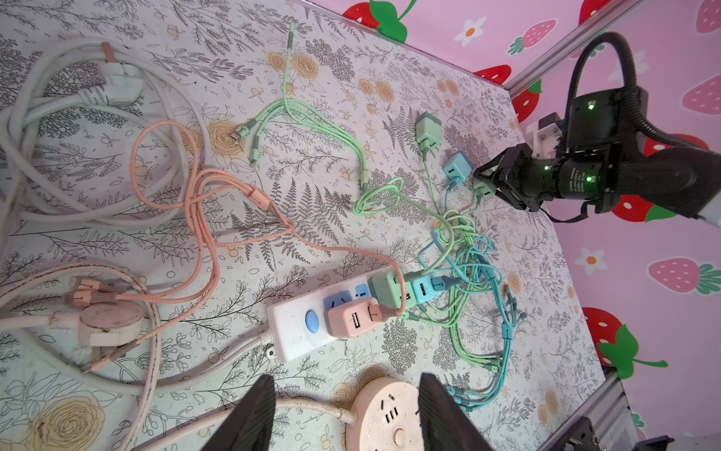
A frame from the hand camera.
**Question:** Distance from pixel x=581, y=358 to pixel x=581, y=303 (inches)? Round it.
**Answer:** 6 in

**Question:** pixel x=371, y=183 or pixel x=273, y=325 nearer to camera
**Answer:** pixel x=273, y=325

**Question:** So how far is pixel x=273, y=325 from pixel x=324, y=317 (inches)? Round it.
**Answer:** 2 in

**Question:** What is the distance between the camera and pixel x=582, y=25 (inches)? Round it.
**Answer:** 26 in

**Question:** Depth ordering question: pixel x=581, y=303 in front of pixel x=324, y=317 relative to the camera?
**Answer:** no

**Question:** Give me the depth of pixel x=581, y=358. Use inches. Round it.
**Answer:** 22 in

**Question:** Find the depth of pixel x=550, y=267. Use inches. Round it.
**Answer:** 24 in

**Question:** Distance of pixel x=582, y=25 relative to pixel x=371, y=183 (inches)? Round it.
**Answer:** 27 in

